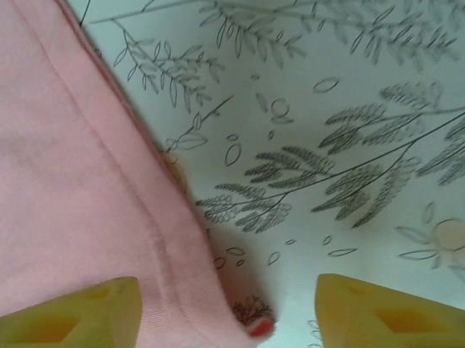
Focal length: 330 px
Q1. What lateral offset separates the pink cloth at (65, 200) from the gripper's fingertips?
A1. Left by 7.1 cm.

Q2. Give the along-axis distance from the fingertip plane to the pink cloth at (65, 200).
A2. 5.6 cm.

